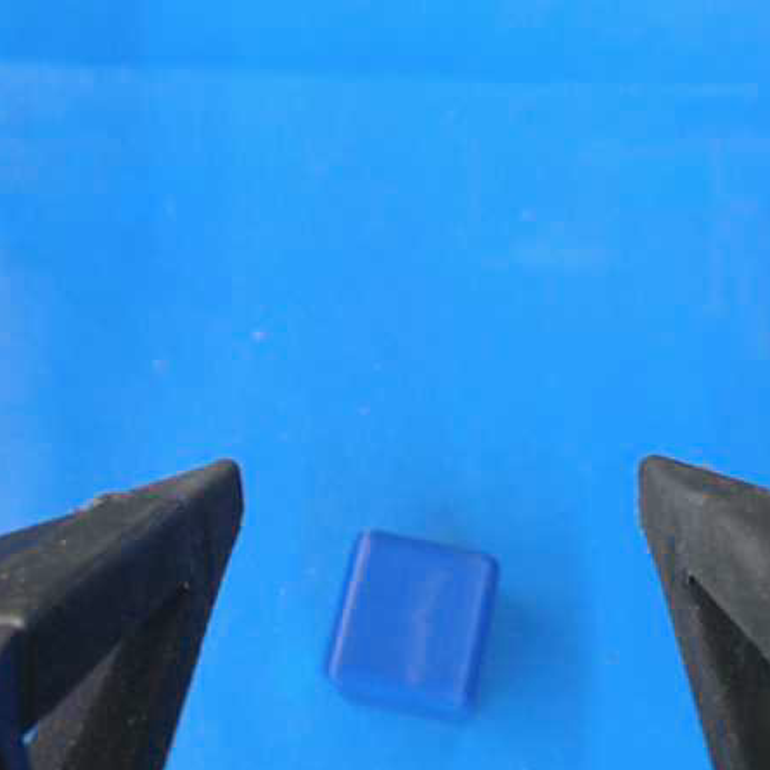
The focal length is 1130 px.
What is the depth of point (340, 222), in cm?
36.4
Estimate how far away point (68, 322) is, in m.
0.353
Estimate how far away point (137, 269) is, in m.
0.359
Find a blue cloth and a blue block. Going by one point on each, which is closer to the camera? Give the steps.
Blue cloth: at (471, 225), depth ~ 36.4 cm
Blue block: at (414, 622), depth ~ 28.8 cm
Depths: 28.8 < 36.4
Answer: blue block
